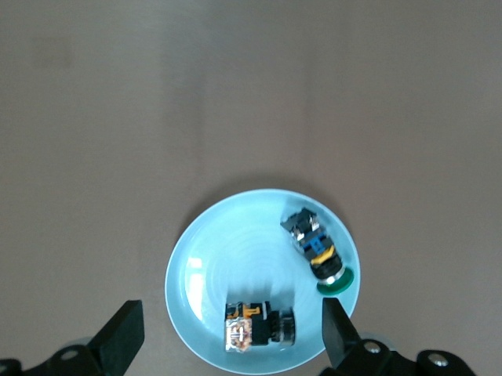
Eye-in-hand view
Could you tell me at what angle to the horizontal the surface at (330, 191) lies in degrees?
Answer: 0
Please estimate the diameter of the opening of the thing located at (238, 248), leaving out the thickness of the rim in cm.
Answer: 17.5
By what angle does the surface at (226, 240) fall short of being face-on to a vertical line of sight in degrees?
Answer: 2
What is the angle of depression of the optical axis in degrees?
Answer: 80
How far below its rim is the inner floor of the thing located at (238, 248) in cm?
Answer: 1.9
